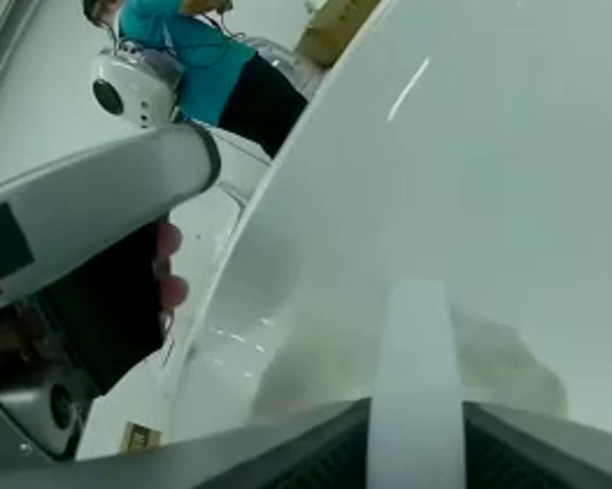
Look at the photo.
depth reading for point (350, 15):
1.552 meters.
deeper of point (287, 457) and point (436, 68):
Point (436, 68).
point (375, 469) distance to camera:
0.079 meters.
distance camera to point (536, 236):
0.181 meters.
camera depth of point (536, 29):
0.154 meters.
